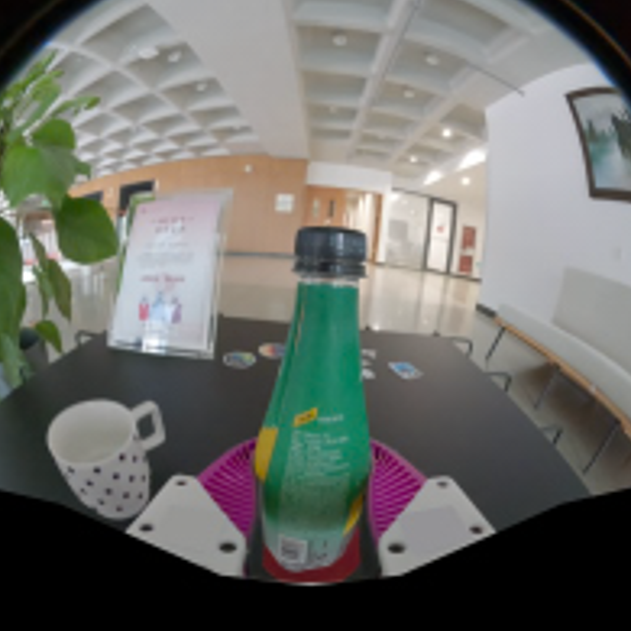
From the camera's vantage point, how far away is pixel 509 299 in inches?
100.30

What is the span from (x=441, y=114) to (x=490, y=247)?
7.704 feet

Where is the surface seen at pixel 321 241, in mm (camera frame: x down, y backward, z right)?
(-27, -99, 2)

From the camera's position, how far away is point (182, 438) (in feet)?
0.92

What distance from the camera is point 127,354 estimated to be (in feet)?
1.50

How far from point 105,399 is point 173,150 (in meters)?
7.70

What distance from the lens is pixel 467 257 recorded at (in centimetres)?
581.0

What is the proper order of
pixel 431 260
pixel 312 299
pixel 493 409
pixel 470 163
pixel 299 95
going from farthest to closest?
pixel 431 260, pixel 470 163, pixel 299 95, pixel 493 409, pixel 312 299

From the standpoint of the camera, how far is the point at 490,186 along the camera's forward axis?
283.1cm

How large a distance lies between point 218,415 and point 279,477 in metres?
0.27

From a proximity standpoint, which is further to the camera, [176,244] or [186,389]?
[176,244]

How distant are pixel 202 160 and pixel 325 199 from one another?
3.45 metres

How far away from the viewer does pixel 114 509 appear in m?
0.14

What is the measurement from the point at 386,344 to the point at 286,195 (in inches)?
266.35

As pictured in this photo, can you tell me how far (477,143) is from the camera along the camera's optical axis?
3.96 meters

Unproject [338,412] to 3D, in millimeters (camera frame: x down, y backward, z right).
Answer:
(36, -100, 8)

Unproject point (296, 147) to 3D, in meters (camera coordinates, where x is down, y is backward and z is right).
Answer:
(-3.808, -5.569, -0.419)

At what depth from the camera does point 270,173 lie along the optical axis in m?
6.45

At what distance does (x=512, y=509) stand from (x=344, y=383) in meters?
0.28

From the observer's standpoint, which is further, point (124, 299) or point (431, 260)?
point (431, 260)

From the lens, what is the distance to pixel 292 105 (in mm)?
3519

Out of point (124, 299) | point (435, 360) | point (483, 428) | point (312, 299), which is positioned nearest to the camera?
point (312, 299)

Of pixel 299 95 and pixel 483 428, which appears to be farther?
pixel 299 95
